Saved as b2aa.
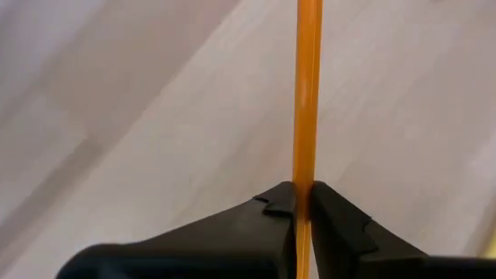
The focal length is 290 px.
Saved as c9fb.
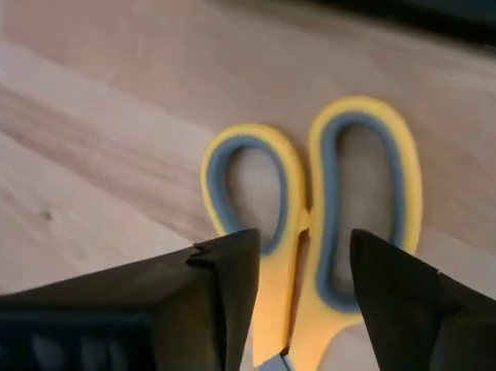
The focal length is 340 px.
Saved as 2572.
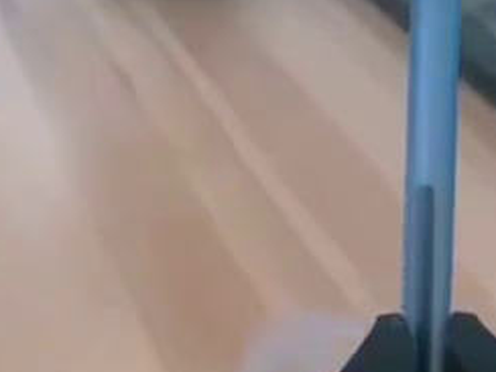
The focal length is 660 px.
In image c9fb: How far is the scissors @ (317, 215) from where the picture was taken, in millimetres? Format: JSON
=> {"answer_mm": 106}
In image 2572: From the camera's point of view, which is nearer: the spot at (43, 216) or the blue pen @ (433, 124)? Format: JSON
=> {"answer": "blue pen @ (433, 124)"}
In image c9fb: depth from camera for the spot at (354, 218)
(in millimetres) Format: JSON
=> {"answer_mm": 108}
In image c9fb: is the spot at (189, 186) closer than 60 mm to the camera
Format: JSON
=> {"answer": false}
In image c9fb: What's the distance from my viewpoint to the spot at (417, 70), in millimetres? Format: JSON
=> {"answer_mm": 95}
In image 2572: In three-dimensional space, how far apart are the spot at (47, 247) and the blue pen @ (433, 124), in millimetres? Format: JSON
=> {"answer_mm": 236}
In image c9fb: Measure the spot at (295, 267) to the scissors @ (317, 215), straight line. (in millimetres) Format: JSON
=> {"answer_mm": 22}
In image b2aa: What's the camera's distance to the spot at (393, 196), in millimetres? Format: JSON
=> {"answer_mm": 137}
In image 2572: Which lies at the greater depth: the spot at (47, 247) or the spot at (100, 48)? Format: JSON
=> {"answer": "spot at (100, 48)"}
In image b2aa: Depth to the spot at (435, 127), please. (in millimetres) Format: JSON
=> {"answer_mm": 141}
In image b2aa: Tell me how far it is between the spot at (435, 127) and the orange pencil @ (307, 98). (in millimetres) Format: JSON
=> {"answer_mm": 89}
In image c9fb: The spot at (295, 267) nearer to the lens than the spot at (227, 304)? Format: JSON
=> {"answer": false}
